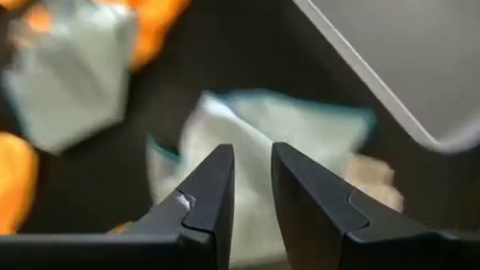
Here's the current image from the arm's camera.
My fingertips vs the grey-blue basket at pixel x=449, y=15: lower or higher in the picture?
lower
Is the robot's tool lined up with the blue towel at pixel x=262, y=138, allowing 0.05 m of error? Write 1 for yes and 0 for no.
0
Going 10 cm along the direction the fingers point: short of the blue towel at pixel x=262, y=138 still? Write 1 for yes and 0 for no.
1
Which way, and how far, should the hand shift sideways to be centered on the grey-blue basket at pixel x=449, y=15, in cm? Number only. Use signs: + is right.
20.1
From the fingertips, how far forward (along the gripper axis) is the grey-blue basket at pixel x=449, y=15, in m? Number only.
0.252
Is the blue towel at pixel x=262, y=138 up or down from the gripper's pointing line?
down
